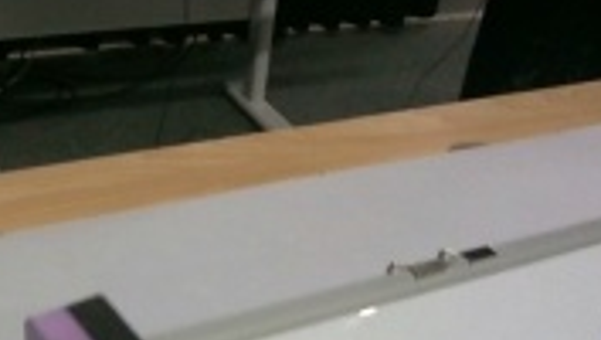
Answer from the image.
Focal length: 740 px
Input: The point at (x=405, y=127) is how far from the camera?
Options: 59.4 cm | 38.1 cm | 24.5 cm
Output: 59.4 cm
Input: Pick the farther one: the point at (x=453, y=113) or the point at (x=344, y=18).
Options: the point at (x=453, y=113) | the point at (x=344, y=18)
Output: the point at (x=344, y=18)
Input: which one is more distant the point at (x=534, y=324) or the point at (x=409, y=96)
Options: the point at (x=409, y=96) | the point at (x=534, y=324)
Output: the point at (x=409, y=96)
